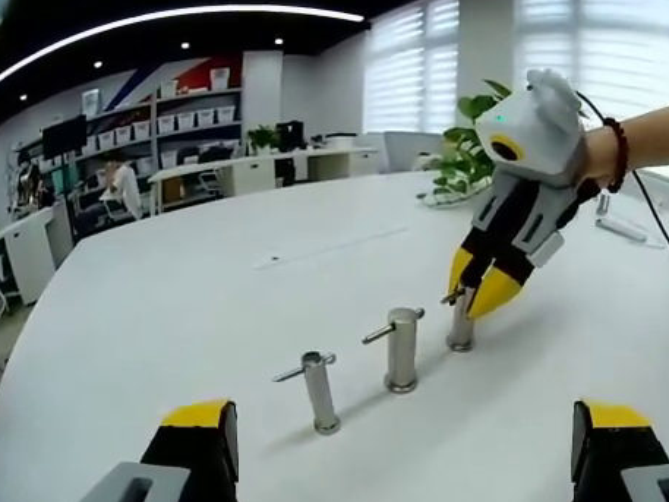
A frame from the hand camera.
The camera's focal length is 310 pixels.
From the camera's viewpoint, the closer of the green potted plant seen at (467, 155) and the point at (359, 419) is the point at (359, 419).
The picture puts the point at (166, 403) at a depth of 0.208 m.
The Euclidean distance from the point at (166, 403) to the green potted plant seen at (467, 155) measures 0.818 m.
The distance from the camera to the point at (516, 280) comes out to 0.202 m.
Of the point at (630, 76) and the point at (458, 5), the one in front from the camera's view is the point at (630, 76).
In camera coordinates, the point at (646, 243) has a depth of 0.467 m.
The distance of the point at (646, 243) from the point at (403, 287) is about 0.675 m.
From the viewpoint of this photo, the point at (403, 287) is 0.364 m away.
